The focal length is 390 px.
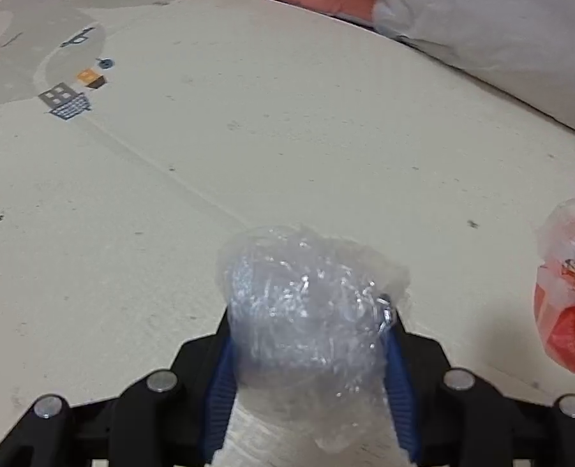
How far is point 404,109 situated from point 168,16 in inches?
17.13

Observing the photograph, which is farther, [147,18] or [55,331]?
[147,18]

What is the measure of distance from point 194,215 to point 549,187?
0.386m

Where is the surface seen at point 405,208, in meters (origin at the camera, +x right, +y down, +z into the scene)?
(0.112, -0.023, 0.361)

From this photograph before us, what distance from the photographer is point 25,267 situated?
1.084 ft

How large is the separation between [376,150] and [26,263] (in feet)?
1.267

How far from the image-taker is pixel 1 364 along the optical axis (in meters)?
0.278

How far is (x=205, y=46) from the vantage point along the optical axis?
0.517m

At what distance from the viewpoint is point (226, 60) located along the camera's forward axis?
1.622 feet

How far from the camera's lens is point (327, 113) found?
0.433 m

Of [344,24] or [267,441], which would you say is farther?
[344,24]

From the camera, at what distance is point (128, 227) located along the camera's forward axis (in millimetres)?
354

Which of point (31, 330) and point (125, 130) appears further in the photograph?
point (125, 130)

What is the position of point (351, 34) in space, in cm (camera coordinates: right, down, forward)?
(9.4, -29.9, 53.1)

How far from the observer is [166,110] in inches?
17.39

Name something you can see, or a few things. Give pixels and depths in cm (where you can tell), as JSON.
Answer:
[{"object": "play mat", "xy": [309, 128], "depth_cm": 42.1}, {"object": "clear plastic wad", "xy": [303, 307]}]

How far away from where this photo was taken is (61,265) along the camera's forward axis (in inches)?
13.12

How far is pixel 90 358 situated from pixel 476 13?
1.840 feet
